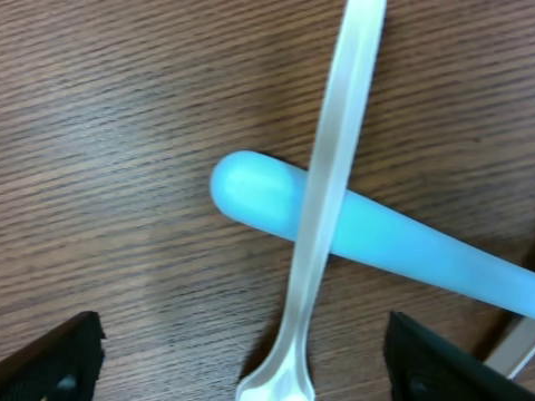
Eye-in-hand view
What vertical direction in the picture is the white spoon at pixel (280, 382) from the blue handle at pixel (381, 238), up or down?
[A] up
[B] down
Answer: B
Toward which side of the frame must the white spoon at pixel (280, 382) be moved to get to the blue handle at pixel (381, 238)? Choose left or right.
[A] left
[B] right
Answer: B
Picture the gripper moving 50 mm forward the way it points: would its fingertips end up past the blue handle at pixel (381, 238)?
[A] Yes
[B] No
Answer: A
